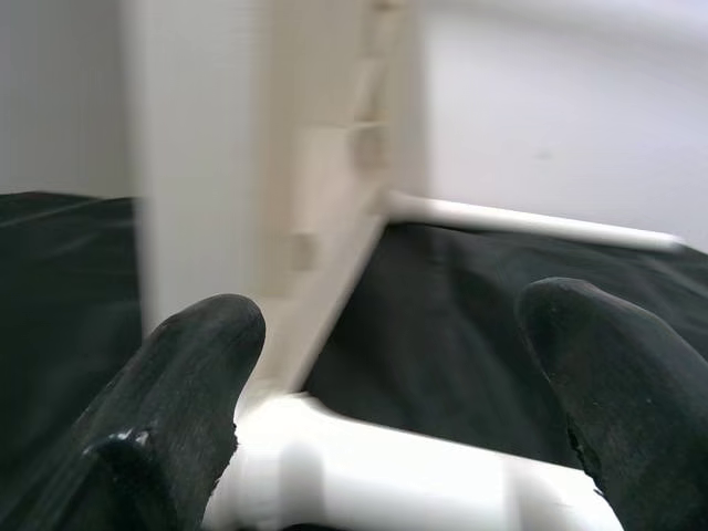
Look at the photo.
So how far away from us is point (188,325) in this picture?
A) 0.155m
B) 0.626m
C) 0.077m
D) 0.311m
C

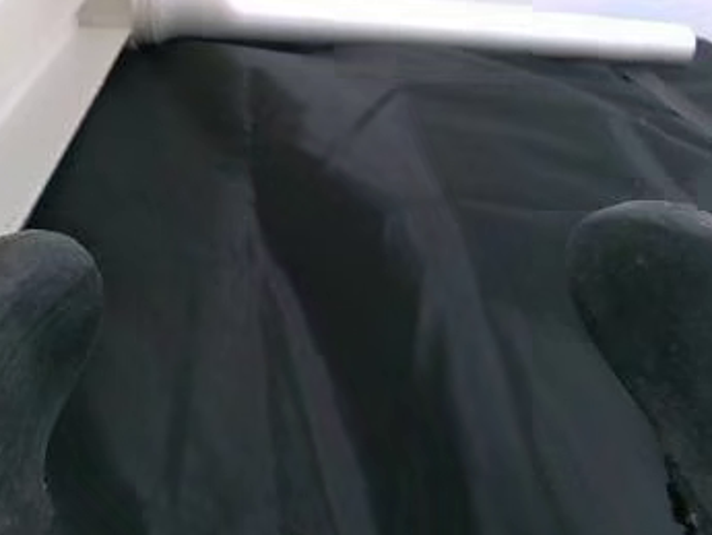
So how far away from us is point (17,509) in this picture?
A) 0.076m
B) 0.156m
A

